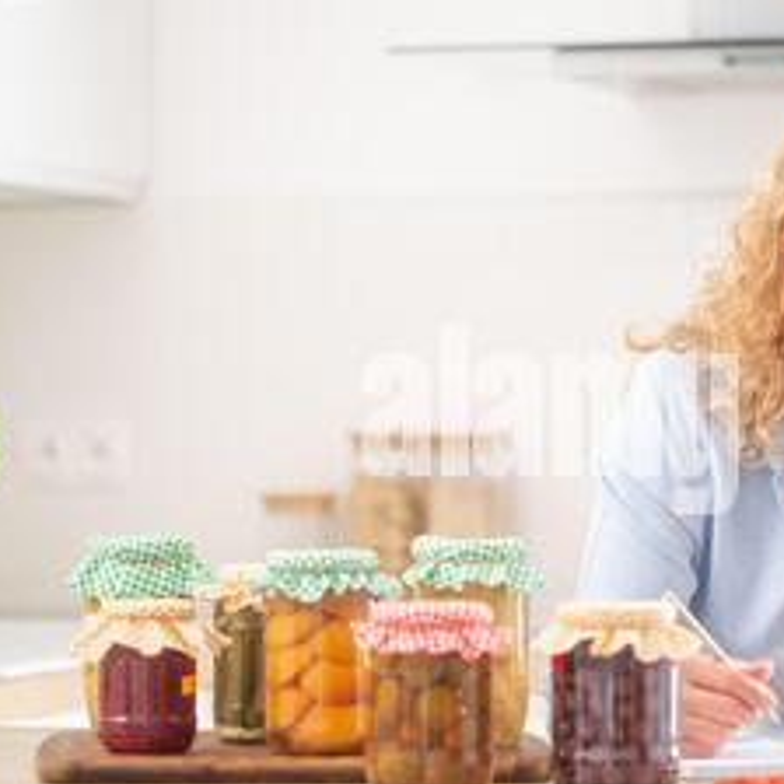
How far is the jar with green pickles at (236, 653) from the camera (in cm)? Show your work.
Opposite edges: (235, 564), (237, 743)
Real size ≈ 13.4 cm
Apparent size = √((237 - 235)² + (743 - 564)²) = 179 px
Focal length ≈ 3060 px
Distance = focal length × real size / apparent size = 3060 × 13.4 / 179 = 229.1 cm
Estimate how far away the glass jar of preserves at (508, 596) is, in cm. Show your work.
Opposite edges: (411, 542), (524, 731)
Real size ≈ 15.7 cm
Apparent size = √((524 - 411)² + (731 - 542)²) = 220 px
Distance = focal length × real size / apparent size = 3060 × 15.7 / 220 = 218.4 cm
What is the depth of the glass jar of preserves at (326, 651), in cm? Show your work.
Opposite edges: (328, 548), (328, 755)
Real size ≈ 14.9 cm
Apparent size = 755 - 548 = 207 px
Distance = focal length × real size / apparent size = 3060 × 14.9 / 207 = 220.3 cm
